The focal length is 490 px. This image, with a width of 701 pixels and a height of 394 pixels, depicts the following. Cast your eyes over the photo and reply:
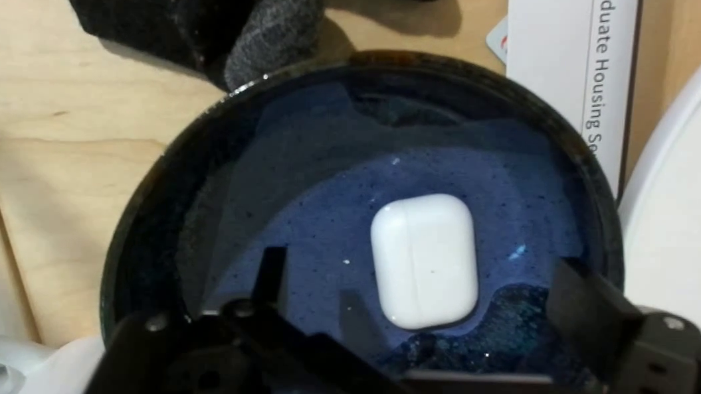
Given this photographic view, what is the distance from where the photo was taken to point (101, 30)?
190mm

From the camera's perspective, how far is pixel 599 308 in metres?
0.134

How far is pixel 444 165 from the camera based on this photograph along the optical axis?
8.14 inches

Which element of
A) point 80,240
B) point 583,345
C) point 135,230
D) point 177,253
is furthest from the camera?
point 80,240

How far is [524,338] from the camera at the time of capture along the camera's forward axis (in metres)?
0.219

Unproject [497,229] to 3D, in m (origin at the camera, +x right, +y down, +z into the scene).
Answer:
(0.064, 0.014, 0.216)

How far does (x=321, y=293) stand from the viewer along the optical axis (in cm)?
23.1

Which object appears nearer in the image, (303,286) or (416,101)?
(416,101)

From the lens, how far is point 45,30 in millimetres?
199

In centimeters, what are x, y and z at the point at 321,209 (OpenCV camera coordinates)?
(-1.3, 0.5, 21.5)

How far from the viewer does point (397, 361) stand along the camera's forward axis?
0.236m

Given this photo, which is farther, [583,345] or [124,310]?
[124,310]

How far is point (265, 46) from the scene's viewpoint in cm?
16.2

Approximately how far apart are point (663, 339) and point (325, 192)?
135 millimetres

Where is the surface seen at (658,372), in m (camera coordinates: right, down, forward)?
(0.057, 0.033, 0.092)

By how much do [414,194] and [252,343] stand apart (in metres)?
0.128

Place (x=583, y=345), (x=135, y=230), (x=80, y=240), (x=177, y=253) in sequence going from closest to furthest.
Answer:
1. (x=583, y=345)
2. (x=135, y=230)
3. (x=177, y=253)
4. (x=80, y=240)

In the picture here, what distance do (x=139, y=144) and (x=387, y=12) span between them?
0.124 meters

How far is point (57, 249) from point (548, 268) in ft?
0.732

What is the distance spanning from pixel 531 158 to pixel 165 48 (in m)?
0.149

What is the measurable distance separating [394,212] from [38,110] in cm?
15.9

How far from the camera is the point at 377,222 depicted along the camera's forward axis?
0.216 m

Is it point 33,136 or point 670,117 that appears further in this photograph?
point 33,136
